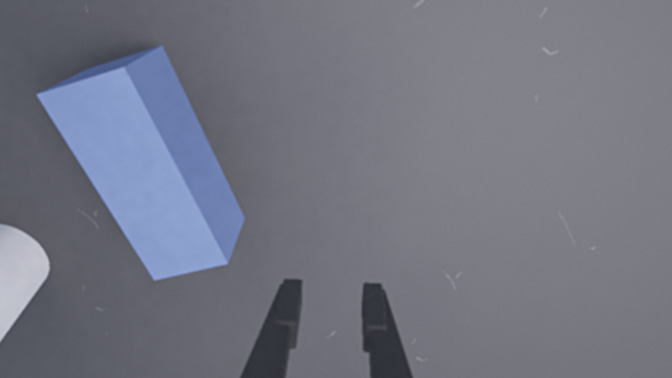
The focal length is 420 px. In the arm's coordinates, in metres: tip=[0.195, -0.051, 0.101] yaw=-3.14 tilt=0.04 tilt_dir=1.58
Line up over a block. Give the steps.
Block: at (149, 161)
Spot straight below the gripper: (338, 172)
Error right in the picture ≈ -0.083 m
Error up in the picture ≈ 0.022 m
Picture right, in the arm's axes = (cos(yaw), sin(yaw)) = (cos(-3.14), sin(-3.14)) = (-1.000, -0.002)
Picture up, in the arm's axes = (-sin(yaw), cos(yaw)) = (0.002, -1.000)
Move = error right * picture right + error up * picture up = -0.083 * (-1.000, -0.002) + 0.022 * (0.002, -1.000) = (0.083, -0.022) m
Target = tip + move = (0.195, -0.051) + (0.083, -0.022) = (0.278, -0.073) m
Length of the move = sqrt(0.083^2 + (-0.022)^2) = 0.086 m
Lined up before moving (within 0.02 m)? 0.086 >= 0.02, so no
